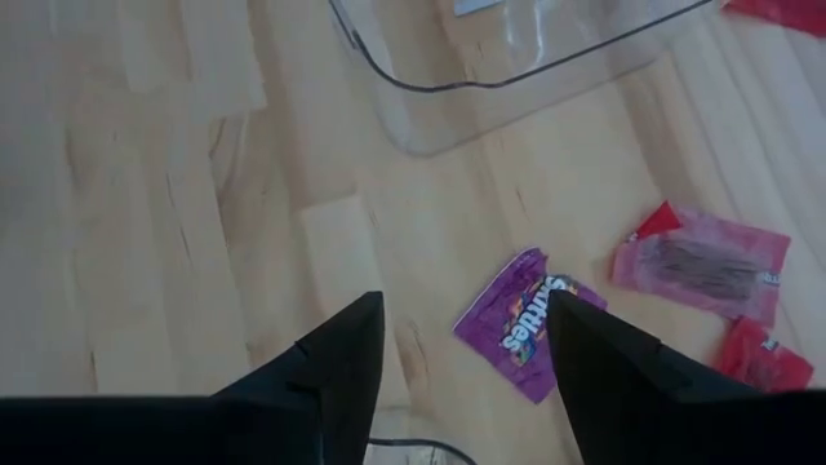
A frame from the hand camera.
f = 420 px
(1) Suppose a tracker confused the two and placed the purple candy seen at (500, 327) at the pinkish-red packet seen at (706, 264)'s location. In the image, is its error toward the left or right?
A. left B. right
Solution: B
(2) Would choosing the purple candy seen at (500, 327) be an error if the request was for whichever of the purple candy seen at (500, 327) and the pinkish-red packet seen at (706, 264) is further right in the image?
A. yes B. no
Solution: A
